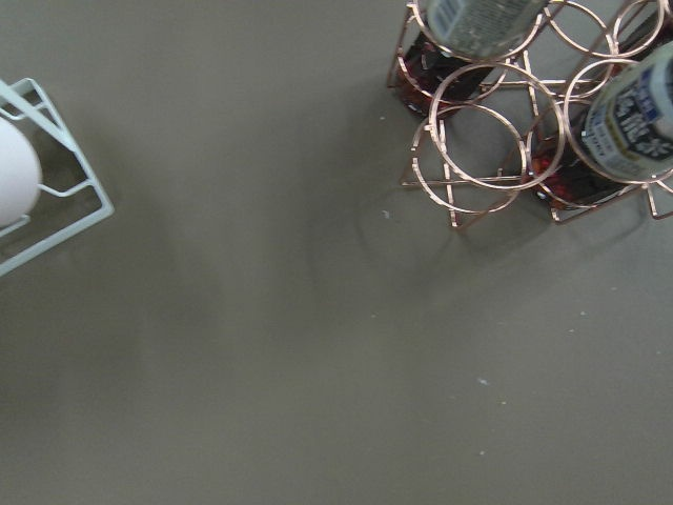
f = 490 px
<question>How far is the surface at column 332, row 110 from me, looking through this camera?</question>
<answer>42.7 centimetres</answer>
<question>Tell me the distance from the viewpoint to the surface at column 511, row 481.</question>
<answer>38.5 centimetres</answer>
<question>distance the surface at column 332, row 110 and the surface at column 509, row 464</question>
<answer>32.6 centimetres</answer>
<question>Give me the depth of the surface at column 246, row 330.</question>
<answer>39.3 centimetres</answer>
